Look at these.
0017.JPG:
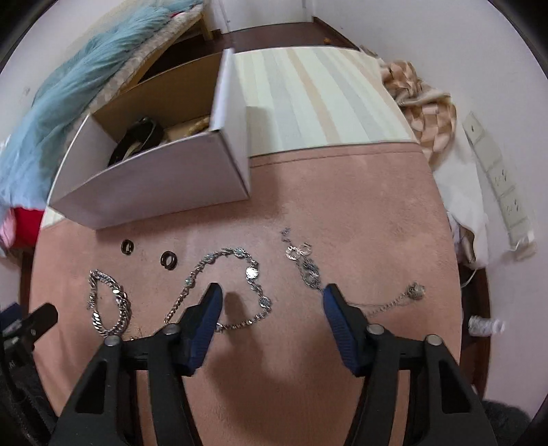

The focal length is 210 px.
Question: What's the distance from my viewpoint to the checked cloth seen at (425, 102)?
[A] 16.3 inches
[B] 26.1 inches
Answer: [A]

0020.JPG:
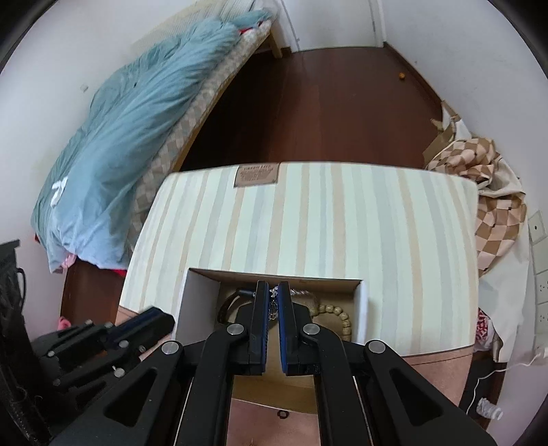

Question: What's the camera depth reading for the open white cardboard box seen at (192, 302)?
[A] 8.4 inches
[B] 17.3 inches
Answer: [A]

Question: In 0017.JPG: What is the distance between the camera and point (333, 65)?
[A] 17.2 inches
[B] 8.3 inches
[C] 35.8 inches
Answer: [B]

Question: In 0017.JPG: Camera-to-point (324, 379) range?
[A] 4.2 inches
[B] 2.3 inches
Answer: [A]

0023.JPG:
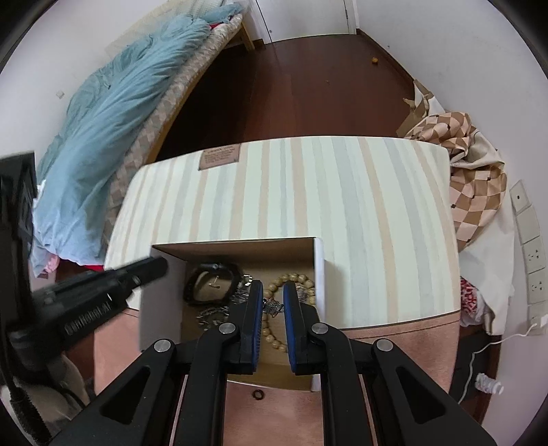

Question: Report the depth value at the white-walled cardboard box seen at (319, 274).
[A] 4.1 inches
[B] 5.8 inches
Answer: [B]

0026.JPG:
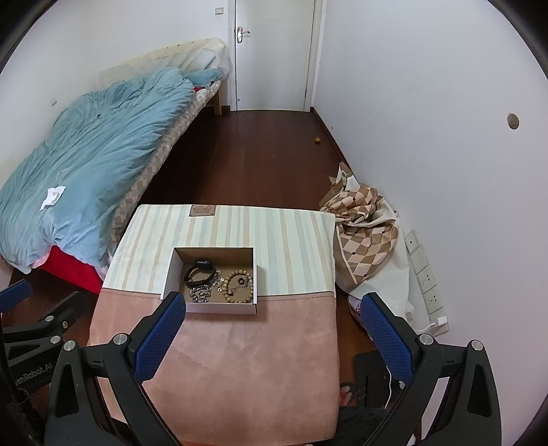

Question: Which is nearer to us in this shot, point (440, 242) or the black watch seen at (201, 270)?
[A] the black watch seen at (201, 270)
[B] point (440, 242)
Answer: [A]

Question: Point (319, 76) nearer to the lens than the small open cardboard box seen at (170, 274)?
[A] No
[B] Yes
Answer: [A]

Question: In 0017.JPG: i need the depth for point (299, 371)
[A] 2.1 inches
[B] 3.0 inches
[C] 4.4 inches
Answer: [C]

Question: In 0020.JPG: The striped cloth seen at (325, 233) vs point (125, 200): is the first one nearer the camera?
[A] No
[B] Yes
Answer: [B]

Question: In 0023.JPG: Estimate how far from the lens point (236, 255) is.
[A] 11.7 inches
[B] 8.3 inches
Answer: [B]

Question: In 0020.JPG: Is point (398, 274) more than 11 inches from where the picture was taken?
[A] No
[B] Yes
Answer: [A]

